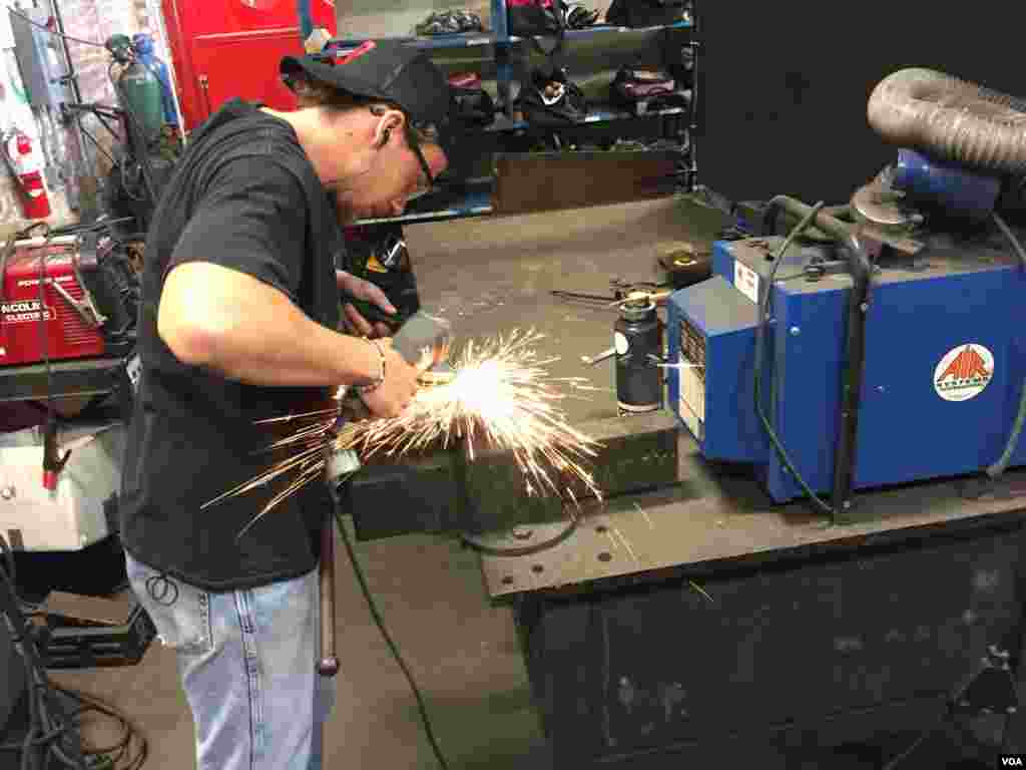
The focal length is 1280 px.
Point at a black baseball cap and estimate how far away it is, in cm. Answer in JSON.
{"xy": [386, 83], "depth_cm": 205.1}
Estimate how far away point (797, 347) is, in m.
1.95
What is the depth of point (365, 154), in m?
2.10
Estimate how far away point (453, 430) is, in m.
2.05
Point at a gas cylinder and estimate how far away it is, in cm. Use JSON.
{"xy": [142, 98], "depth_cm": 491.1}
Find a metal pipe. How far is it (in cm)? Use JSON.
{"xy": [851, 346], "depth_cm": 194.1}
